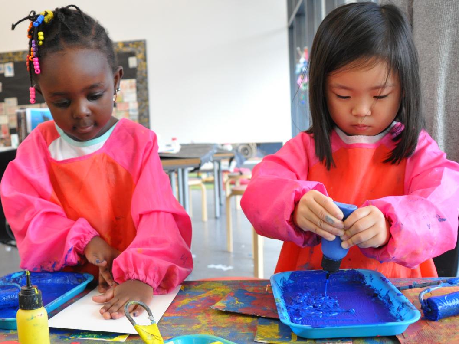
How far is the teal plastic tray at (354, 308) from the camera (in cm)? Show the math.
Edge pixels: (278, 315), (418, 310)
Physical size ≈ 21.8 cm
Size in the image = √((418 − 278)² + (315 − 310)²) = 140 px
Focal length ≈ 450 px
Distance from the camera = focal length × physical size / size in the image = 450 × 21.8 / 140 = 70.1 cm
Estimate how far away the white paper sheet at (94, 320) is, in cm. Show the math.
Edge pixels: (52, 316), (166, 309)
Physical size ≈ 21.3 cm
Size in the image = √((166 − 52)² + (316 − 309)²) = 114 px
Distance from the camera = focal length × physical size / size in the image = 450 × 21.3 / 114 = 84.1 cm
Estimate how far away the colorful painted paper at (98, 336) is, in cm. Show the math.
Edge pixels: (70, 334), (127, 338)
Physical size ≈ 9.8 cm
Size in the image = √((127 − 70)² + (338 − 334)²) = 57 px
Distance from the camera = focal length × physical size / size in the image = 450 × 9.8 / 57 = 77.4 cm
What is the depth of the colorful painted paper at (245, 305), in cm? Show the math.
Edge pixels: (211, 307), (278, 316)
Physical size ≈ 12.8 cm
Size in the image = √((278 − 211)² + (316 − 307)²) = 68 px
Distance from the camera = focal length × physical size / size in the image = 450 × 12.8 / 68 = 84.7 cm
